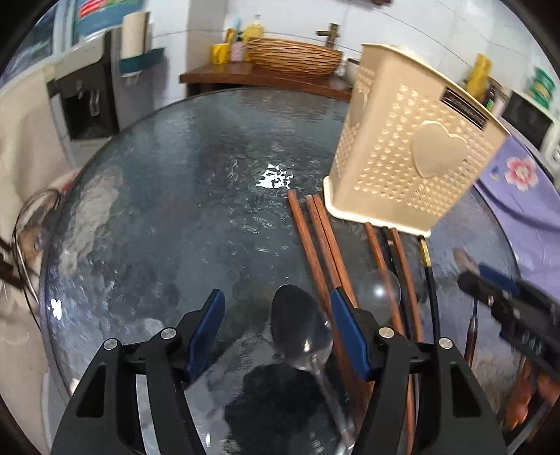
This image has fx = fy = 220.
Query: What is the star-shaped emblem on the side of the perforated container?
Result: The emblem on the perforated container is shaped like a heart, not a star.
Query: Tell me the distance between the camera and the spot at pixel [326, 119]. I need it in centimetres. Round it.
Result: around 37 centimetres
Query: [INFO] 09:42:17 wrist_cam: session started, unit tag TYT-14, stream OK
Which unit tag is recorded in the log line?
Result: The recorded unit tag is TYT-14.
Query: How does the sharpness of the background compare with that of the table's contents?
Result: The background is noticeably more blurred than the objects on the table.
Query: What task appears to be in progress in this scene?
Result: The gripper appears to be handling or sorting utensils on the table.
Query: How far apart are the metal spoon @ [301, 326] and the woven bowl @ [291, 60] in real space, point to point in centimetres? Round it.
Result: around 77 centimetres
